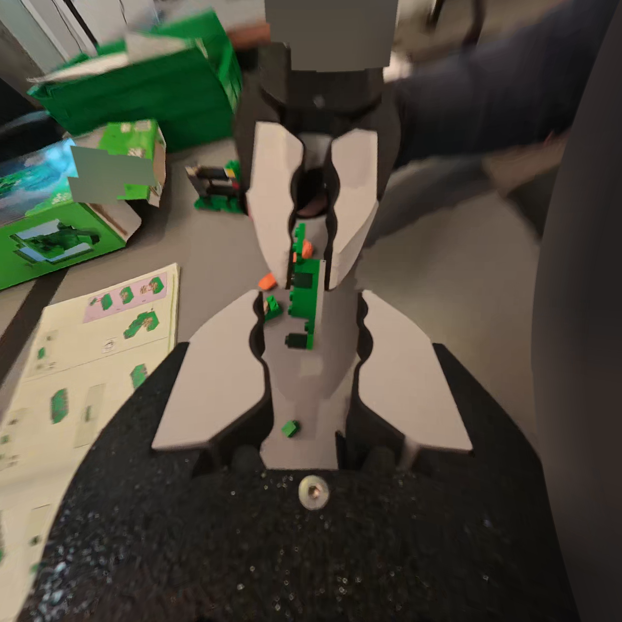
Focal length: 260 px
The surface at x=233, y=395 is at a depth of 7.3 cm.
Relative to the camera, the surface at x=244, y=72 sits at a depth of 59.1 cm.
For the surface at x=236, y=278 versus the surface at x=54, y=55, closer to the camera is the surface at x=236, y=278.
The camera is separated from the surface at x=362, y=113 by 14.9 cm.
